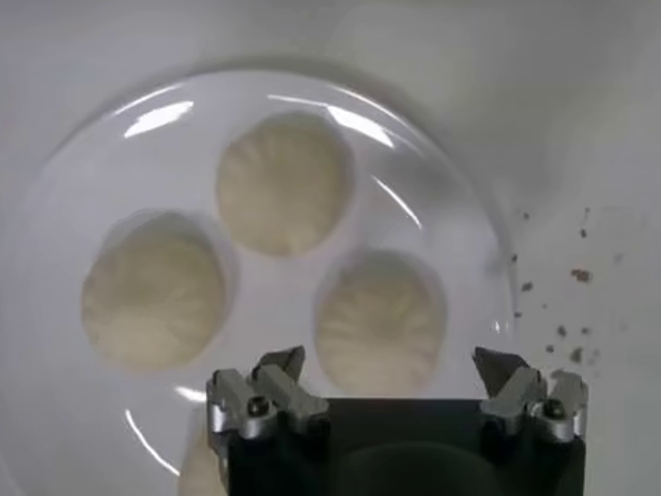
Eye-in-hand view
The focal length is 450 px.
In this image, the depth of the surface at (182, 269) is roughly 29 centimeters.
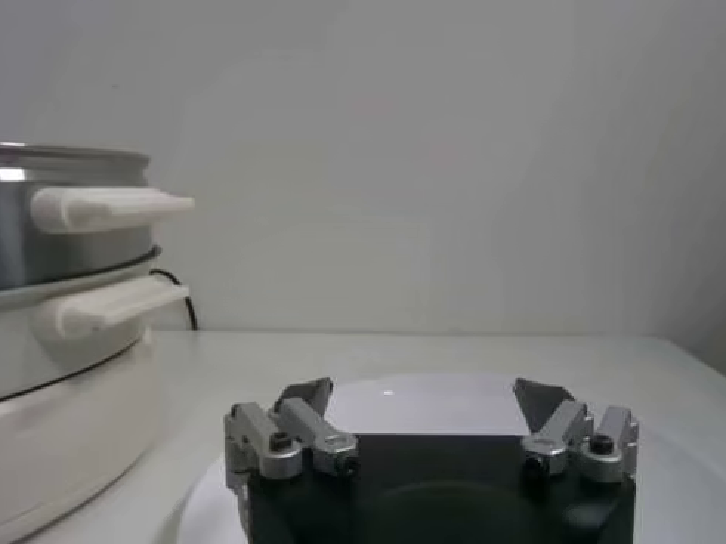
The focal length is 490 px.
In this image, the depth of the surface at (0, 277) is roughly 25 centimeters.
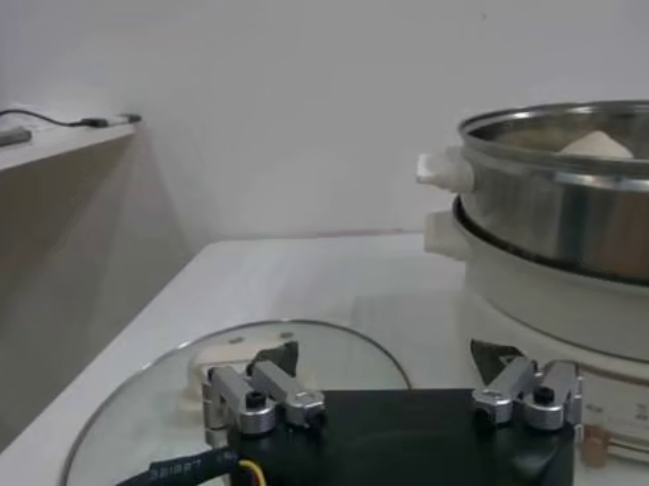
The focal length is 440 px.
In this image, the depth of the surface at (167, 215) is roughly 78 centimeters.
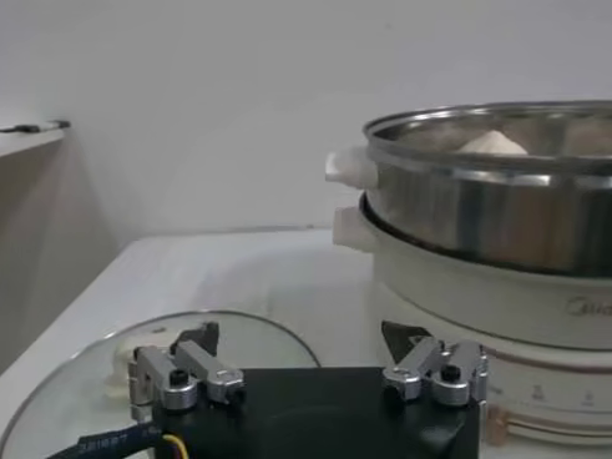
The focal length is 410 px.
In this image, the depth of the surface at (500, 323) is roughly 29 centimeters.
